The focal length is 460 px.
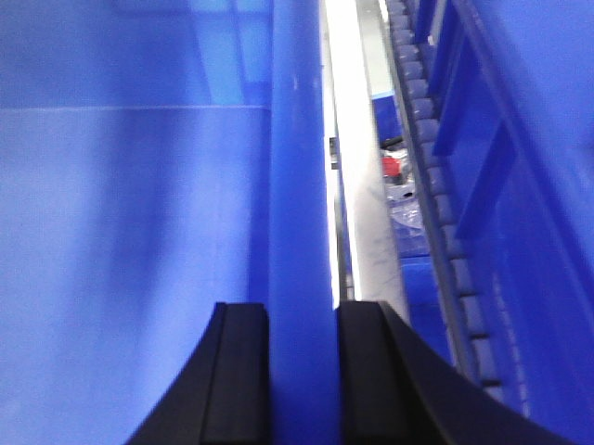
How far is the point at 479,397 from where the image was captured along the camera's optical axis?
0.241 feet

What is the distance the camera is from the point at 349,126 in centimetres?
43.2

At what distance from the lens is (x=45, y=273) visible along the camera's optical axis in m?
0.281

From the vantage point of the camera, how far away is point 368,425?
2.85 inches

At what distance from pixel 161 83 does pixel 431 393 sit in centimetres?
28.6

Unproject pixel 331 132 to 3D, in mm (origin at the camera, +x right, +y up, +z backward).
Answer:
(34, 67, -404)

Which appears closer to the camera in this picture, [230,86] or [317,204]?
[317,204]

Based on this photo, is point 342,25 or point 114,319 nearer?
point 114,319

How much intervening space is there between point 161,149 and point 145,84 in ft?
0.151

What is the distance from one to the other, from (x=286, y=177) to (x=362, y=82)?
376 mm

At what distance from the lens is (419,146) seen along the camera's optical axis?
1.630 feet

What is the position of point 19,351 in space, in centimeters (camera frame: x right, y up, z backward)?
(-16.0, -8.5, -26.6)

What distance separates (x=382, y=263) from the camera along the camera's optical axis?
34.9 centimetres

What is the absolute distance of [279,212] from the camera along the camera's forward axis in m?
0.123

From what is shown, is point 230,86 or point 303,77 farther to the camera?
point 230,86

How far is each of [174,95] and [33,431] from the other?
0.221 metres

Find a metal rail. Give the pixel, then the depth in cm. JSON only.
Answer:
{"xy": [357, 166], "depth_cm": 40.9}

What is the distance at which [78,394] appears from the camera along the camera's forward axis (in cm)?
25.0
